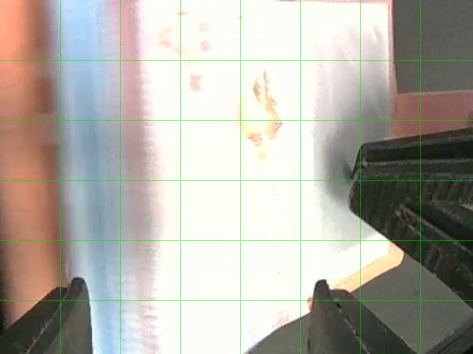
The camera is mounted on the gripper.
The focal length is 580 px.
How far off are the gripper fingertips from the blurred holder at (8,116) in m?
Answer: 0.053 metres.
